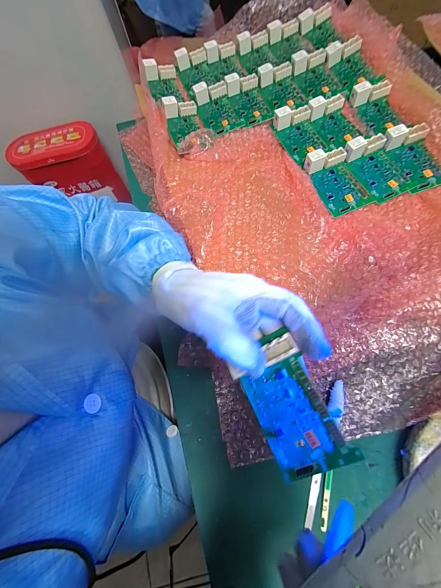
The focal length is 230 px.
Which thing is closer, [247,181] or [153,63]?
[247,181]

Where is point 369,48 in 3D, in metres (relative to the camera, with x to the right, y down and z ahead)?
(0.244, -0.402, 0.369)

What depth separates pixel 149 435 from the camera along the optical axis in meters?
0.367

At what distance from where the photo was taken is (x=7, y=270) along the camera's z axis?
0.204 meters

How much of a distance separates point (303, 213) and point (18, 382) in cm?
32.5

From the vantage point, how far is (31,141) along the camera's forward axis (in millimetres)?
854

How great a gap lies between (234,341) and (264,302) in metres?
0.040

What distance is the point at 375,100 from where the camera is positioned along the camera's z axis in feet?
1.162

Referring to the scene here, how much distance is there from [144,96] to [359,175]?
378 millimetres

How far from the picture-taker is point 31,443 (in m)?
0.187

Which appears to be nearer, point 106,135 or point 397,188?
point 397,188

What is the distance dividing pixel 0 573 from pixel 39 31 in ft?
4.049

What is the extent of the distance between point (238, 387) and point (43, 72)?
48.15 inches

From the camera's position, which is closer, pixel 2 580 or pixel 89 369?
pixel 2 580

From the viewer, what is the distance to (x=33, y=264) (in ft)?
0.754

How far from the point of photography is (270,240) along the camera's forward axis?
0.976 feet

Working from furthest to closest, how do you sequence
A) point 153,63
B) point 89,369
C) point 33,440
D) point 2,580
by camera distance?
1. point 153,63
2. point 89,369
3. point 33,440
4. point 2,580

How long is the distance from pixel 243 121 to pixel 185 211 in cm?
21.2

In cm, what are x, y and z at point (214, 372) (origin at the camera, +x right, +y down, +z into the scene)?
(-0.8, 9.8, 28.1)

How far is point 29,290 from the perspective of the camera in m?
0.224

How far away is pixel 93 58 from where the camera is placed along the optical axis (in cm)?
76.7

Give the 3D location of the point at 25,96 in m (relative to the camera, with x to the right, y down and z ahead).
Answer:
(-0.748, -0.758, 0.865)

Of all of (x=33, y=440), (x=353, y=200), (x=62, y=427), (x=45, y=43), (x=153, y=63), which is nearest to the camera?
(x=33, y=440)
